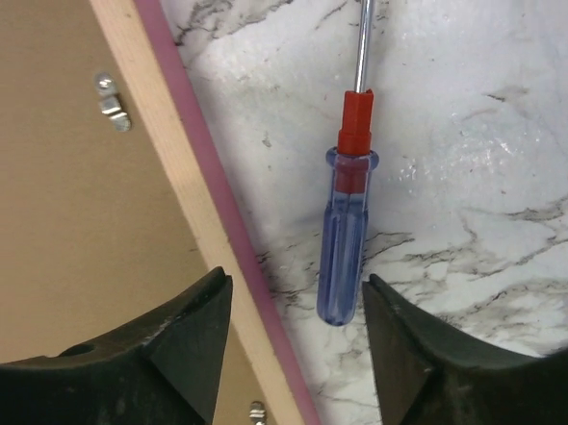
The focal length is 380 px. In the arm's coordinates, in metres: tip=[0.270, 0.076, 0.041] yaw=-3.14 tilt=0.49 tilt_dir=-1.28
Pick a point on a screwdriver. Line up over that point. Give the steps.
Screwdriver: pixel (351, 161)
Where the gripper would land: (309, 248)
Offset right in the picture: about 0.020 m
Offset up in the picture: about 0.045 m
Picture right, in the arm's axes = (cos(yaw), sin(yaw)) = (cos(-3.14), sin(-3.14)) = (-1.000, -0.002)
Picture up, in the arm's axes = (-sin(yaw), cos(yaw)) = (0.002, -1.000)
Move = offset right * picture right + offset up * picture up = 0.020 * (-1.000, -0.002) + 0.045 * (0.002, -1.000) = (-0.020, -0.045) m
Goal = tip + move = (0.270, 0.076) + (-0.020, -0.045) = (0.250, 0.031) m
Length of the move = sqrt((-0.020)^2 + (-0.045)^2) = 0.049 m
Lined up already (within 0.02 m)? 0.049 >= 0.02, so no
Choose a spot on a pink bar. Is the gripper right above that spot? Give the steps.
Pink bar: pixel (152, 16)
Where the gripper would land: (309, 248)
Offset right in the picture: about -0.054 m
Offset up in the picture: about 0.097 m
Picture right, in the arm's axes = (cos(yaw), sin(yaw)) = (cos(-3.14), sin(-3.14)) = (-1.000, -0.002)
Picture up, in the arm's axes = (-sin(yaw), cos(yaw)) = (0.002, -1.000)
Move = offset right * picture right + offset up * picture up = -0.054 * (-1.000, -0.002) + 0.097 * (0.002, -1.000) = (0.054, -0.097) m
Goal = tip + move = (0.270, 0.076) + (0.054, -0.097) = (0.324, -0.021) m
Length of the move = sqrt(0.054^2 + (-0.097)^2) = 0.111 m
Lined up (within 0.02 m)? 0.111 >= 0.02, so no
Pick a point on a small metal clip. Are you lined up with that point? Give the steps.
Small metal clip: pixel (257, 413)
Where the gripper would land: (309, 248)
Offset right in the picture: about -0.032 m
Offset up in the picture: about -0.106 m
Picture right, in the arm's axes = (cos(yaw), sin(yaw)) = (cos(-3.14), sin(-3.14)) = (-1.000, -0.002)
Picture up, in the arm's axes = (-sin(yaw), cos(yaw)) = (0.002, -1.000)
Move = offset right * picture right + offset up * picture up = -0.032 * (-1.000, -0.002) + (-0.106) * (0.002, -1.000) = (0.032, 0.106) m
Goal = tip + move = (0.270, 0.076) + (0.032, 0.106) = (0.302, 0.182) m
Length of the move = sqrt(0.032^2 + 0.106^2) = 0.111 m
Lined up (within 0.02 m)? 0.111 >= 0.02, so no
